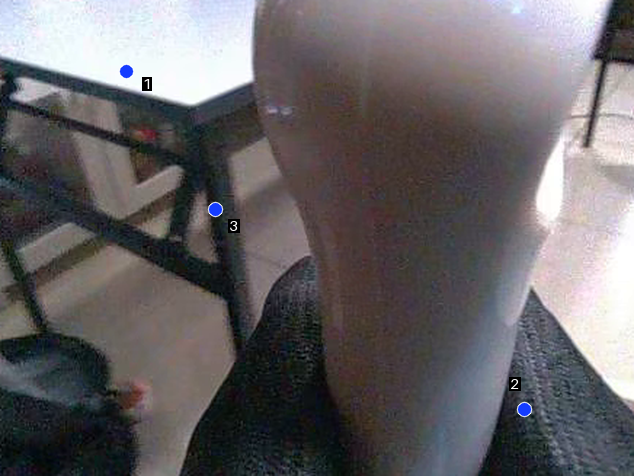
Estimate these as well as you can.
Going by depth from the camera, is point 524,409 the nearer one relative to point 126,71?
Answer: Yes
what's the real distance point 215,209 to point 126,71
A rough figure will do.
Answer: 14 centimeters
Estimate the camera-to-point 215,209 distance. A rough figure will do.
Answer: 55 centimeters
